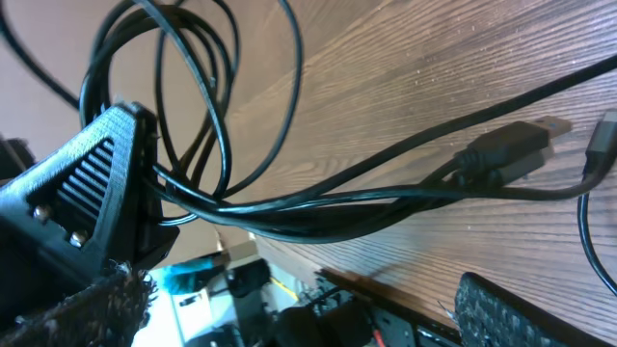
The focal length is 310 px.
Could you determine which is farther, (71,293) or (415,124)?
(415,124)

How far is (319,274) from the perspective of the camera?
22.75 inches

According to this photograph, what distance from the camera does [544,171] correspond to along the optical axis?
23.6 centimetres

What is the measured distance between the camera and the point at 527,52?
228mm

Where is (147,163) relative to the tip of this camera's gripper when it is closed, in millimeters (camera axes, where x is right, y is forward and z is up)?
(-77, 58, 39)

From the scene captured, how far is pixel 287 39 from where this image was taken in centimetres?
52.7

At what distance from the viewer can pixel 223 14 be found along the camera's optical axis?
770mm

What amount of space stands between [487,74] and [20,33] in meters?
0.988

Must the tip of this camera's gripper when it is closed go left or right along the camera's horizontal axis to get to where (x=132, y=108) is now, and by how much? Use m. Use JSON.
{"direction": "left", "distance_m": 0.078}

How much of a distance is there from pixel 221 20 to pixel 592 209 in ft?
2.669

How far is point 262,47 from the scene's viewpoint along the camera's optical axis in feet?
2.020

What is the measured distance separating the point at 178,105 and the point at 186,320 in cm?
363.7

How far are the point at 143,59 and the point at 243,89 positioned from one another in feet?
1.067

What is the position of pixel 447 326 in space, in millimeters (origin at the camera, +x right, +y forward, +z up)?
(160, 350, -174)

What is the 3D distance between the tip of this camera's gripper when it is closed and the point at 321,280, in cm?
50.3

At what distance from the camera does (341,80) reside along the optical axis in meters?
0.423

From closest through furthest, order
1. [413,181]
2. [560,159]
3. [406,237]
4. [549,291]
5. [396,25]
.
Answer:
[560,159] < [549,291] < [396,25] < [413,181] < [406,237]

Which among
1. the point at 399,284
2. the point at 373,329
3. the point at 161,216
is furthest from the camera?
the point at 373,329

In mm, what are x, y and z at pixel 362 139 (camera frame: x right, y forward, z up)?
(74, 414, 43)

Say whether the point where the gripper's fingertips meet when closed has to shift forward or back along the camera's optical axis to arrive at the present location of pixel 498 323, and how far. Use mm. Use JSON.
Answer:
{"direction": "back", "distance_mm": 19}

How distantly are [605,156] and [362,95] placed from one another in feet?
0.804

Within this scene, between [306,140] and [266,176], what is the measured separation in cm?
23.7

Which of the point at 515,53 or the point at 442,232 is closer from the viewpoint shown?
the point at 515,53

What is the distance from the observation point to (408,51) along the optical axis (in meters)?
0.321

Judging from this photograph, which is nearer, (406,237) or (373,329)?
(406,237)

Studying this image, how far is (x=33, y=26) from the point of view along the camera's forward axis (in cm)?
74.8

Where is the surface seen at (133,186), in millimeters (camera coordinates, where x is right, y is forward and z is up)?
(-81, 147, -7)
